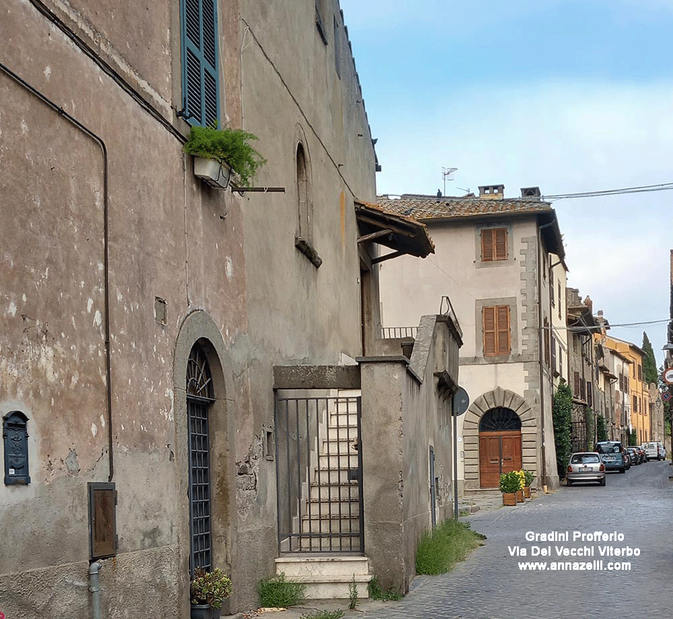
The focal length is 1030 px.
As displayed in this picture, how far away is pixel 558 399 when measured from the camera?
39.9m

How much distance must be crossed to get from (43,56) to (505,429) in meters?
31.1

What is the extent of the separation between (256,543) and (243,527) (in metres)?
0.46

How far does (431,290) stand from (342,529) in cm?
2532

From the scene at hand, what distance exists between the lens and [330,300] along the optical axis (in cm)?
1500

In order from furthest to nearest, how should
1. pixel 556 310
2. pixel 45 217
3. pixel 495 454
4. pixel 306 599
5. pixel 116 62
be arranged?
pixel 556 310
pixel 495 454
pixel 306 599
pixel 116 62
pixel 45 217

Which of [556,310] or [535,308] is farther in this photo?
[556,310]

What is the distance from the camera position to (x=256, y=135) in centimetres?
1099

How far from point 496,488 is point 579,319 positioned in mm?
19614

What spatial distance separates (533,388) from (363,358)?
25.4m

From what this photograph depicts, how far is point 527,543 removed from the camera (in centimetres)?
1652

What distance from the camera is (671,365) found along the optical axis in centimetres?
7300

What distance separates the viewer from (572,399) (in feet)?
140

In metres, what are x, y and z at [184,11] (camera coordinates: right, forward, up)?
(-1.30, 8.82, 2.55)

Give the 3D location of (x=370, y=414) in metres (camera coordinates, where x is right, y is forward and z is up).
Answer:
(0.36, 10.84, -1.10)

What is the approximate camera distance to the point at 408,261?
37438 mm

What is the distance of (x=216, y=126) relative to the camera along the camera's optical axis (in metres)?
9.30

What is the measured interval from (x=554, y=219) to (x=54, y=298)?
106ft

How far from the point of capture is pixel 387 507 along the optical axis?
35.3 ft

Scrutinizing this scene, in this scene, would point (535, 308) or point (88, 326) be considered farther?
point (535, 308)

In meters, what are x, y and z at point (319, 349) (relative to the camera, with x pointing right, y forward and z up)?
(-0.23, 14.01, -0.55)

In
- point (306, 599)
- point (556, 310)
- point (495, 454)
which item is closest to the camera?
point (306, 599)

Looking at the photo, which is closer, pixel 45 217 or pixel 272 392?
pixel 45 217
